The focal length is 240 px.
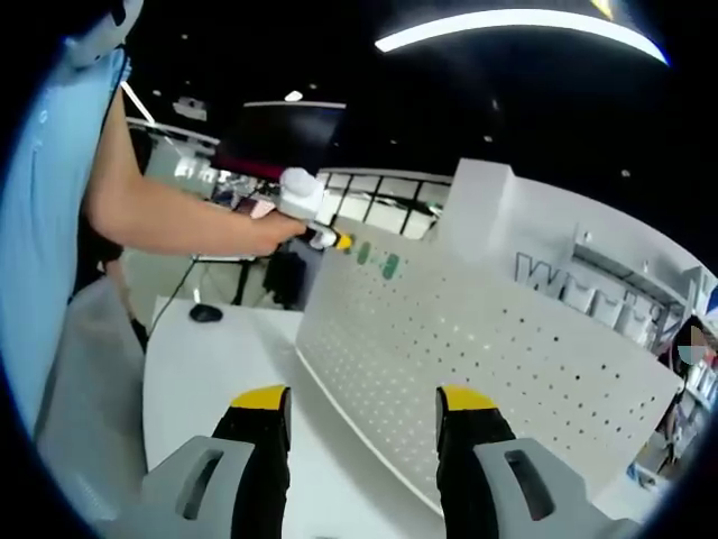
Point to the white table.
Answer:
(213,371)

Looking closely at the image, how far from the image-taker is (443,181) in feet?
11.831

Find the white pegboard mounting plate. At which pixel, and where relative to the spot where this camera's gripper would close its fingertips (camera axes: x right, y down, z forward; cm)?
[494,371], offset (15.4, 6.2, 12.4)

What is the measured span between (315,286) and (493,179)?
2737mm

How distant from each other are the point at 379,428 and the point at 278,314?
20.77 inches

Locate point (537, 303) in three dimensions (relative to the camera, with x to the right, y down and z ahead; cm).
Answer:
(20.7, 3.0, 22.6)

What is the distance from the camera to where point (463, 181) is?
2668 mm

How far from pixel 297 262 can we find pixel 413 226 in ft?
7.270

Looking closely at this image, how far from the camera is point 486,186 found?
7.987 feet

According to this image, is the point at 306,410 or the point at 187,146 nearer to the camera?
the point at 306,410

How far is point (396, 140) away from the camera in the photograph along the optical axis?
327.7 cm

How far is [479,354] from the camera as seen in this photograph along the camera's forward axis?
0.271 meters

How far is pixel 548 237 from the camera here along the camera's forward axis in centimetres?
204.8

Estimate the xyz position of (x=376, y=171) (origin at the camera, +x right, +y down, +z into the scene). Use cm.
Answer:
(27.6, -227.1, 470.0)

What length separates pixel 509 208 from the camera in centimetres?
241.9

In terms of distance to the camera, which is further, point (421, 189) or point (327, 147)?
point (421, 189)

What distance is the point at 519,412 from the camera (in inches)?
8.31

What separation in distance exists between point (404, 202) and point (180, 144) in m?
5.287

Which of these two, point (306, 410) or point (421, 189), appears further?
point (421, 189)
